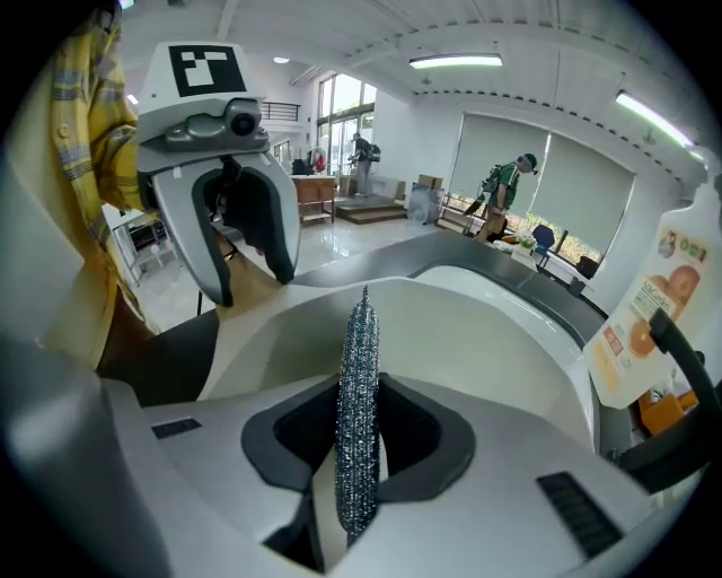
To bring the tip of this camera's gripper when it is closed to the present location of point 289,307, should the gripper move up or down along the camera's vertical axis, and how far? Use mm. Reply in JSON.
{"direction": "up", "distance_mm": 40}

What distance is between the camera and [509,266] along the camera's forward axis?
30.5cm

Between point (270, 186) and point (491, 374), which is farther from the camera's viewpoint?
point (491, 374)

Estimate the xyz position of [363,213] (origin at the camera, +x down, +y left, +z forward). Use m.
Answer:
(-1.434, -0.031, 3.085)

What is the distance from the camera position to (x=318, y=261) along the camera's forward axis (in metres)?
1.91

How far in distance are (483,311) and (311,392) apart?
17.5 cm

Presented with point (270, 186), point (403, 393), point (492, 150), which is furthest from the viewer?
point (492, 150)

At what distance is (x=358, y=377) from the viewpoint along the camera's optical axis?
9.0 centimetres

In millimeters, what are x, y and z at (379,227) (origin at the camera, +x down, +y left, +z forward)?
(-1081, -305, 2871)

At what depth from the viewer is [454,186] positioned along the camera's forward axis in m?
2.90

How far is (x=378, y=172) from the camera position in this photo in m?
3.75

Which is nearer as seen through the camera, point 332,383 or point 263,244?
point 332,383

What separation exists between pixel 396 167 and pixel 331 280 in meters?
4.36

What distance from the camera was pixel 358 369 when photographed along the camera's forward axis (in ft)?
0.31

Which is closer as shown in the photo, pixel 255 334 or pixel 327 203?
pixel 255 334

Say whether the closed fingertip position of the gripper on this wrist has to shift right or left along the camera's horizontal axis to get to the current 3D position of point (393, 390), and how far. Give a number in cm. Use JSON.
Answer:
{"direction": "right", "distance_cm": 2.3}

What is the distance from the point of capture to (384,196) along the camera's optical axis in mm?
3753

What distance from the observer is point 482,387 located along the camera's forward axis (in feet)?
0.45

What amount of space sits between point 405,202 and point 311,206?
211.1 centimetres

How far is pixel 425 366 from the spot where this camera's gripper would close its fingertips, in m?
0.10

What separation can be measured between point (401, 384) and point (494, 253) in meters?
0.43

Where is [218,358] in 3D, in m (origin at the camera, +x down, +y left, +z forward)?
(0.039, 0.081, 0.075)

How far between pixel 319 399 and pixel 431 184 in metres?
3.87

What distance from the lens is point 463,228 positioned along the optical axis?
3.02 meters

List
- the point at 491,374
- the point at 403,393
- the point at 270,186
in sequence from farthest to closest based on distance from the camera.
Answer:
the point at 491,374, the point at 270,186, the point at 403,393

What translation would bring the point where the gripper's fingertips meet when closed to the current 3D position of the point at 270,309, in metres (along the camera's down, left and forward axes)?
(-0.039, 0.056, 0.002)

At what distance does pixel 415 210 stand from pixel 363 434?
3.84 metres
